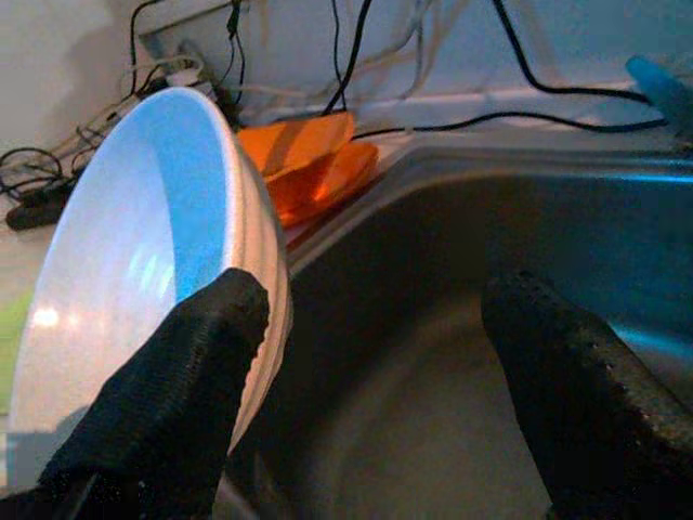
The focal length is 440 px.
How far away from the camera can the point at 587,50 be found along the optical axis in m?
0.372

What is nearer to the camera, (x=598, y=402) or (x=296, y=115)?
(x=598, y=402)

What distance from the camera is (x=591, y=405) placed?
0.210 feet

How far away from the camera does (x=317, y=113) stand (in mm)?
609

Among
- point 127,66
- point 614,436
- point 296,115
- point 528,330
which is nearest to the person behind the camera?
point 614,436

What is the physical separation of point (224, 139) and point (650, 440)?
0.371 feet

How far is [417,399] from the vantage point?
0.424 metres

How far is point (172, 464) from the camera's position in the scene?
61 millimetres

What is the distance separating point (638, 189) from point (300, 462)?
1.162 feet

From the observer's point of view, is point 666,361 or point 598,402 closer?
point 598,402

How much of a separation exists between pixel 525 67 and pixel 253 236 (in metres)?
0.331

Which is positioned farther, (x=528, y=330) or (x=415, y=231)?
(x=415, y=231)

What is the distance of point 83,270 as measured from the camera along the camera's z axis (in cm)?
22.0

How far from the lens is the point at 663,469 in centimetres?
5.4

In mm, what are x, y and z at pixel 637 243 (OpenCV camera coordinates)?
(239, -10, 348)

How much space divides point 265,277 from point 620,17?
38.5 cm

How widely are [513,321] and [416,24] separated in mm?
454

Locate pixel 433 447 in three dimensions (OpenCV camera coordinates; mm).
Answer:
(80, 171, 383)

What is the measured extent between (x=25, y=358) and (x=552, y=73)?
455 mm

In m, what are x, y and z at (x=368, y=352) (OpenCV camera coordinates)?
(0.025, 0.096, 0.427)

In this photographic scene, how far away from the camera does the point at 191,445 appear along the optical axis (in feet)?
0.211

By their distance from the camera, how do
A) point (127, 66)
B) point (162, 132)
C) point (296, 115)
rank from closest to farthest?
point (162, 132)
point (296, 115)
point (127, 66)

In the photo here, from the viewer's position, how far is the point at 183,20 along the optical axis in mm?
728
